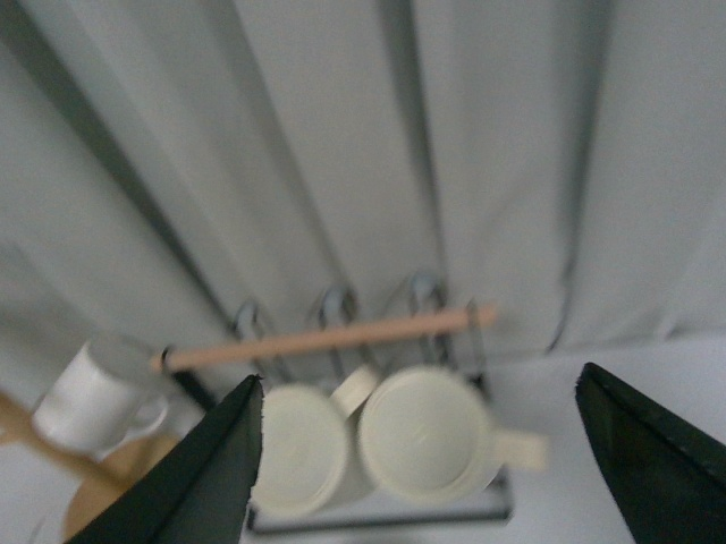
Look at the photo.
> Once the image is turned upside down by a half-turn rotation, is the cup seen at (96, 402) on the right or left of the small white mug seen at (432, 444)?
right
> A card covers exactly one half of the image, left or right. Which half must it be if the cup seen at (96, 402) is showing?
right
